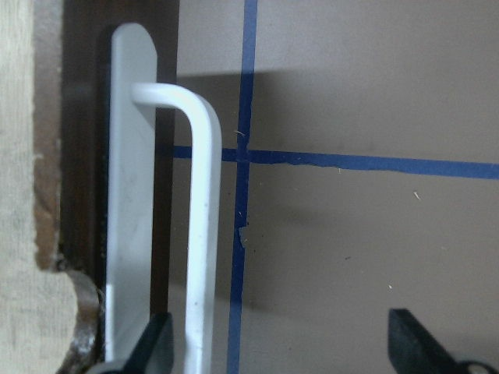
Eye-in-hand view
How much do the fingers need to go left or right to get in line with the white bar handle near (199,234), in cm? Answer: 3.0 to the left
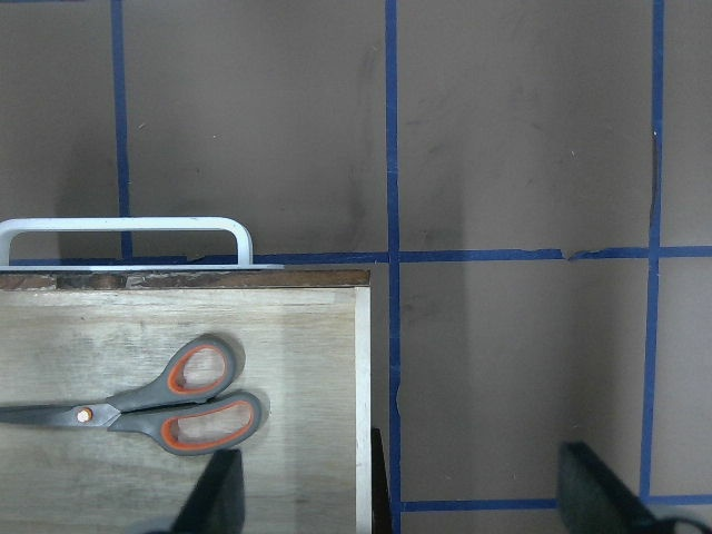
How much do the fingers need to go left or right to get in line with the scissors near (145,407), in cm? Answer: 16.2 to the left
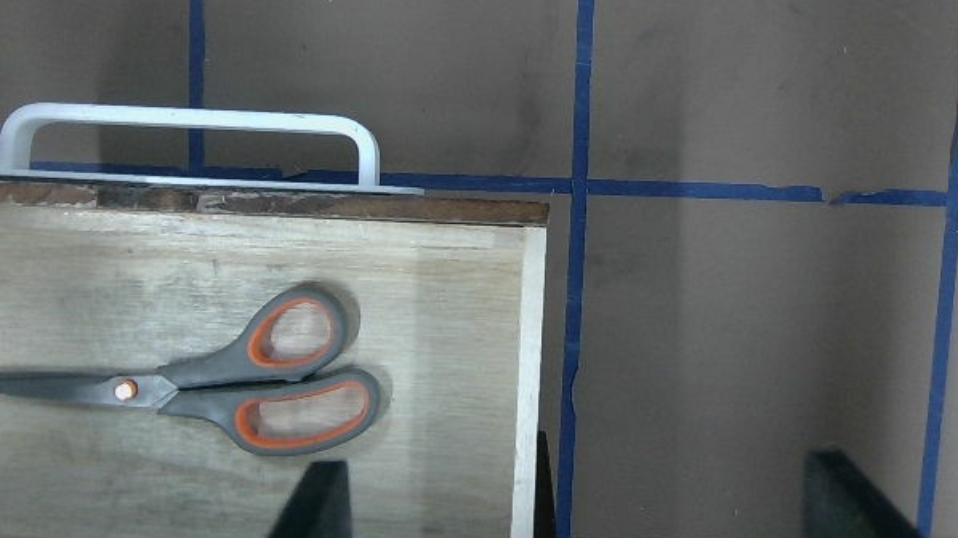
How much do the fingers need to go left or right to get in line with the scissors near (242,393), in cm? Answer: 14.5 to the left
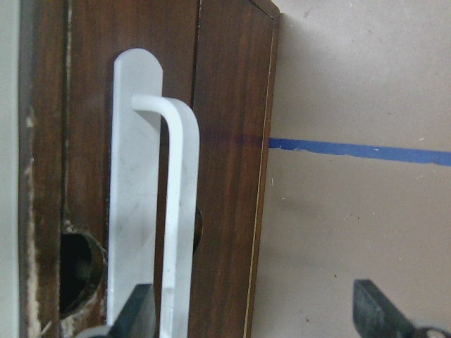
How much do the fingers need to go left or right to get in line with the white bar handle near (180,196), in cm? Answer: 3.2 to the left
